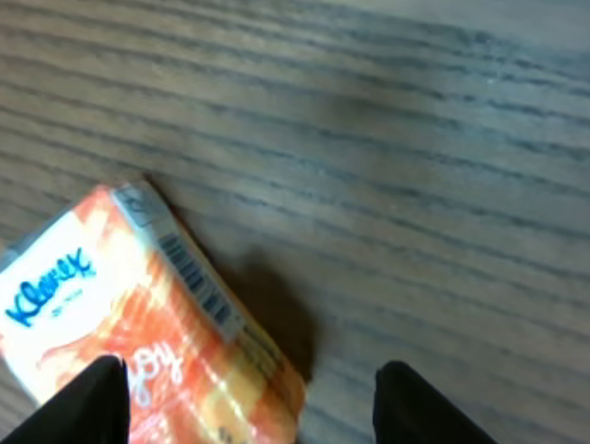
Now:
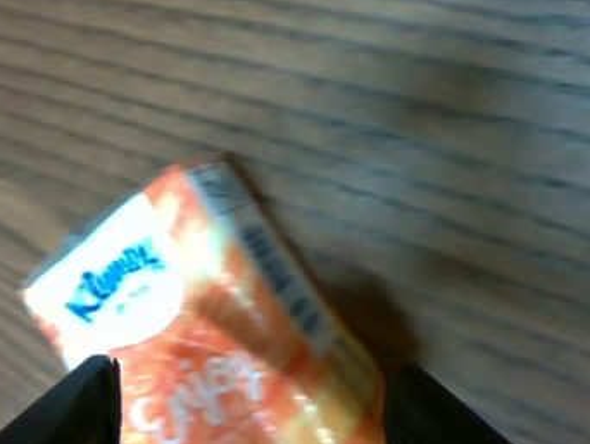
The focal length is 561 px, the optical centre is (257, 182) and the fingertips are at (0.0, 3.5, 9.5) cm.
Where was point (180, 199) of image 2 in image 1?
[106, 215]
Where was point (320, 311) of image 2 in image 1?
[229, 304]
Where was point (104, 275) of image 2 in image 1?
[40, 284]
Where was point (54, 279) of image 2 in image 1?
out of view
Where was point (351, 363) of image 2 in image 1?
[256, 345]
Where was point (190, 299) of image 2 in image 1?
[118, 301]
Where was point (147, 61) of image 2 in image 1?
[70, 88]
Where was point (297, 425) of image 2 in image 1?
[212, 401]
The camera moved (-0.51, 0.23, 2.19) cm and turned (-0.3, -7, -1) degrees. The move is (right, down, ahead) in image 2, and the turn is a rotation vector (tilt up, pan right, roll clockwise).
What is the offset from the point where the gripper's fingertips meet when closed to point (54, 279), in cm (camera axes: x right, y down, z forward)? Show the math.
Same point in image 1: out of view, so can't triangulate
Depth ≈ 12.3 cm
Right of the camera = (x - centre x) * depth / focal length = (54 - 257) * 12.3 / 561 = -4.5 cm
Down from the camera = (y - centre y) * depth / focal length = (279 - 182) * 12.3 / 561 = 2.1 cm
Offset = (right, down, depth) - fingertips = (-4.5, 2.1, 12.3) - (0.0, 3.5, 9.5) = (-4.5, -1.4, 2.8) cm
Between the fingers? no
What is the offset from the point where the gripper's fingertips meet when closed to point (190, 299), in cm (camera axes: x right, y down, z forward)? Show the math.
Same point in image 1: (118, 301)
Lens distortion: small
With the camera's turn undone = (118, 301) rotated by (0.3, 7, 1) degrees = (187, 294)
Disparity in y = 294 - 299 = -5 px, too small to triangulate
Depth ≈ 11.3 cm
Right of the camera = (x - centre x) * depth / focal length = (190 - 257) * 11.3 / 561 = -1.3 cm
Down from the camera = (y - centre y) * depth / focal length = (299 - 182) * 11.3 / 561 = 2.4 cm
Offset = (right, down, depth) - fingertips = (-1.3, 2.4, 11.3) - (0.0, 3.5, 9.5) = (-1.3, -1.1, 1.8) cm
Between the fingers? no
